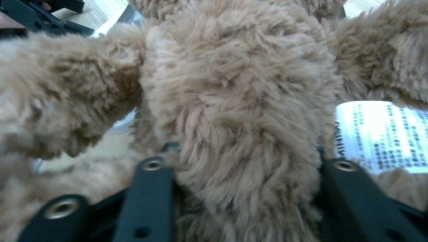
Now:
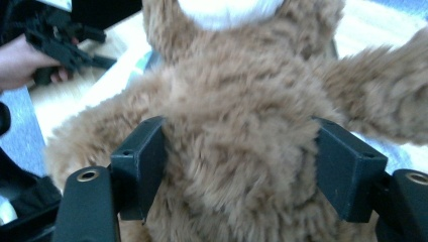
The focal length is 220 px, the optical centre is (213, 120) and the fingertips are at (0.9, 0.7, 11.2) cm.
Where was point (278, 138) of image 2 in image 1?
[276, 82]
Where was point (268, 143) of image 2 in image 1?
[265, 89]
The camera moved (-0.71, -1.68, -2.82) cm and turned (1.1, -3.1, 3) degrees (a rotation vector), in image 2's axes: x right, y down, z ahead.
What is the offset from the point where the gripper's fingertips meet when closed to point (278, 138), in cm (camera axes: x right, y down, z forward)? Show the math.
In image 1: (276, 82)
Lens distortion: small
Without the rotation = (276, 82) rotated by (-1.1, 3.1, -3) degrees = (287, 82)
Disparity in y = 82 - 138 = -56 px
Pixels from centre = 82 - 120 = -38 px
Depth = (focal length · move down - pixels from centre · move ahead) / disparity = (220 · (-1.68) - (-38) · (-2.82)) / (-56) = (-369.6 - 107.16) / (-56) = -476.76 / (-56) = 8.5 cm
Right of the camera = (x - centre x) · depth / focal length = (278 - 213) · 8.5 / 220 = 2.5 cm
Down from the camera = (y - centre y) · depth / focal length = (138 - 120) · 8.5 / 220 = 0.7 cm
From the fingertips = (right, down, depth) - fingertips = (2.5, 0.7, 8.5) - (0.9, 0.7, 11.2) = (1.6, 0.0, -2.7) cm
Is that point where the fingertips would close? maybe
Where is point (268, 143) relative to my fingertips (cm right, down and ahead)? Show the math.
In image 1: (265, 89)
Lens distortion: small
Without the rotation = (265, 89) rotated by (-1.1, 3.1, -3) degrees = (276, 90)
Disparity in y = 90 - 143 = -53 px
Pixels from centre = 90 - 120 = -30 px
Depth = (focal length · move down - pixels from centre · move ahead) / disparity = (220 · (-1.68) - (-30) · (-2.82)) / (-53) = (-369.6 - 84.6) / (-53) = -454.2 / (-53) = 8.6 cm
Right of the camera = (x - centre x) · depth / focal length = (268 - 213) · 8.6 / 220 = 2.1 cm
Down from the camera = (y - centre y) · depth / focal length = (143 - 120) · 8.6 / 220 = 0.9 cm
From the fingertips = (right, down, depth) - fingertips = (2.1, 0.9, 8.6) - (0.9, 0.7, 11.2) = (1.2, 0.2, -2.6) cm
Is that point where the fingertips would close? maybe
